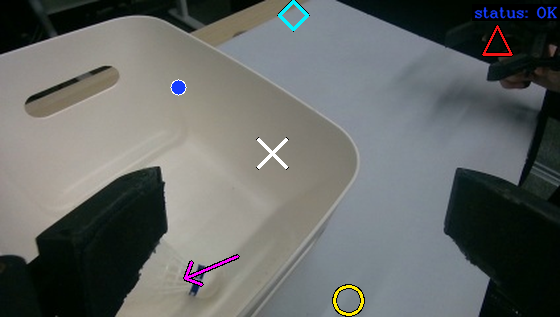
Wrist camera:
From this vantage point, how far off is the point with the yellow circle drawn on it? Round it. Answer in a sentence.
In this image, the depth of the point with the yellow circle drawn on it is roughly 27cm.
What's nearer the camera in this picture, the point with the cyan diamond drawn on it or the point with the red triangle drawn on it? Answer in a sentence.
Looking at the point with the cyan diamond drawn on it and the point with the red triangle drawn on it, what sits nearer the lens is the point with the red triangle drawn on it.
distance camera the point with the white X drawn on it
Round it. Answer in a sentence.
The z-distance from the camera to the point with the white X drawn on it is 27cm.
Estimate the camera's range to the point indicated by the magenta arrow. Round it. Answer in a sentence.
The camera depth at the point indicated by the magenta arrow is 26cm.
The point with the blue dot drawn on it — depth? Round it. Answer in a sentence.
The z-distance from the camera to the point with the blue dot drawn on it is 31cm.
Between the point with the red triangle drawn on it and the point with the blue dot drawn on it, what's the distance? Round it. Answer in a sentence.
The distance of the point with the red triangle drawn on it from the point with the blue dot drawn on it is about 44cm.
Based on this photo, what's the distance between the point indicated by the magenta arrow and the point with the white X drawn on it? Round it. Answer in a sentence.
The estimated distance from the point with the white X drawn on it to the point indicated by the magenta arrow is 14cm.
